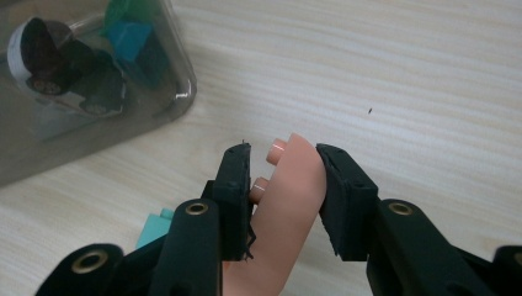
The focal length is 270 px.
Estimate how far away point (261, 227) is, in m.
0.085
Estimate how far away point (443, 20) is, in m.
0.204
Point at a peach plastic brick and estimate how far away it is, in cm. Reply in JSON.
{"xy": [289, 204], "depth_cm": 8.7}
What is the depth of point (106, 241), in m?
0.171
